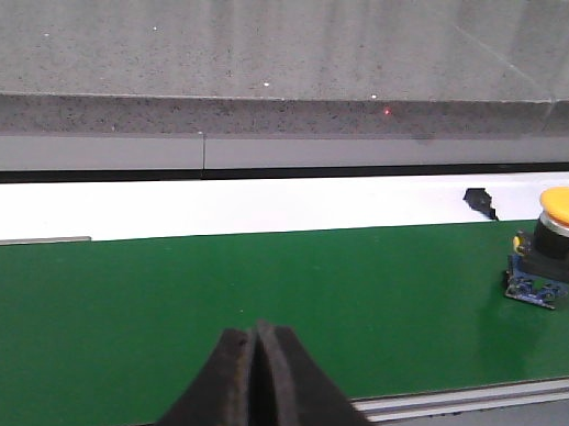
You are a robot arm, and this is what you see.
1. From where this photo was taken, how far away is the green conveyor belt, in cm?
32
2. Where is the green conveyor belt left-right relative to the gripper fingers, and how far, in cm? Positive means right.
-10
